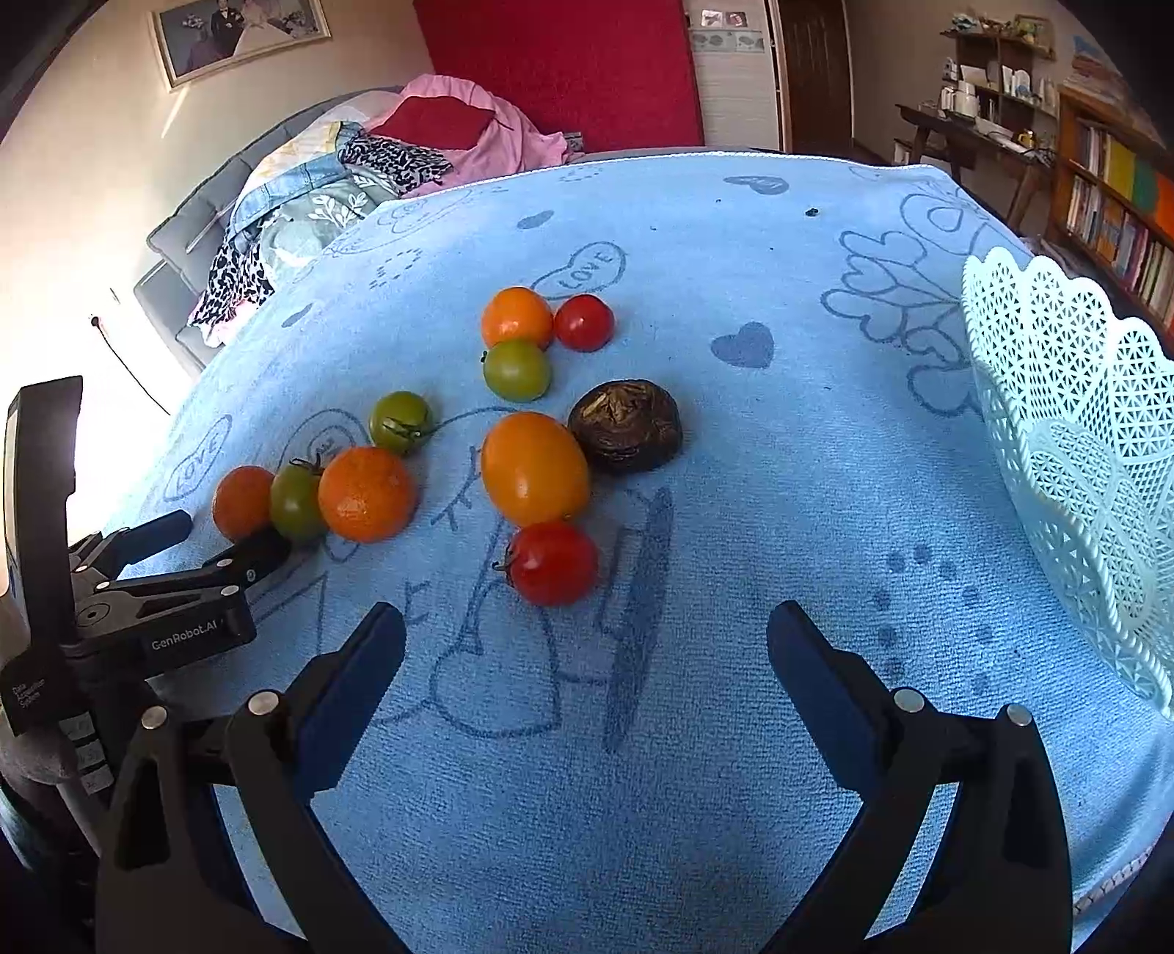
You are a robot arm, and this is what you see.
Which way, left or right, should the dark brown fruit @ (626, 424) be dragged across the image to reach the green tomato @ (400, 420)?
Left.
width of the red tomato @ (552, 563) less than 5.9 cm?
Yes.
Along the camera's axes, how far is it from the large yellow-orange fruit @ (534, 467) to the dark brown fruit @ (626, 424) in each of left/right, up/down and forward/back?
3 cm to the right, 2 cm up and 1 cm forward.
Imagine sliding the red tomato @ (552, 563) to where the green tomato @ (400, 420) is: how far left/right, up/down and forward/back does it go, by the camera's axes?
7 cm to the left, 5 cm up and 5 cm forward.
